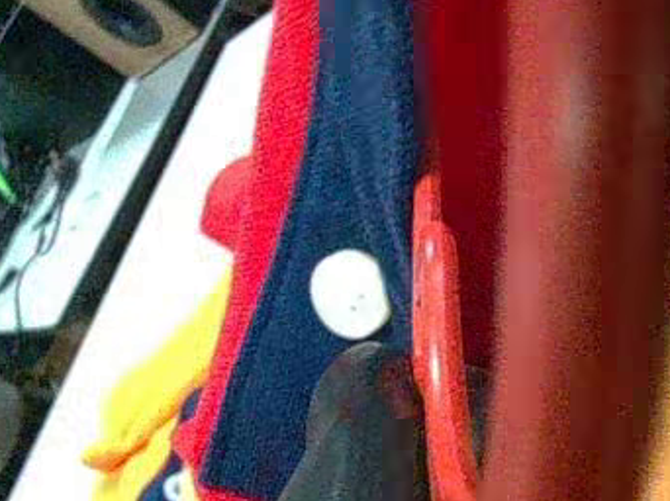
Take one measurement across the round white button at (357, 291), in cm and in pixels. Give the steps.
Actual size ~ 1.1 cm
Endpoints: (312, 307), (384, 283)
Size in pixels = sqrt((384 - 312)**2 + (307 - 283)**2) = 76 px
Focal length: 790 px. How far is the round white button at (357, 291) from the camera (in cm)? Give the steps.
Depth = focal length * actual size / size in pixels = 790 * 1.1 / 76 = 11.4 cm
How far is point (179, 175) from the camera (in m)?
0.752
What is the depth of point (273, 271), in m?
0.113
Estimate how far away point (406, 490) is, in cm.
6.7
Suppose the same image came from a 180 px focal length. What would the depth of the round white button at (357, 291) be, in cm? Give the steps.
Depth = focal length * actual size / size in pixels = 180 * 1.1 / 76 = 2.6 cm
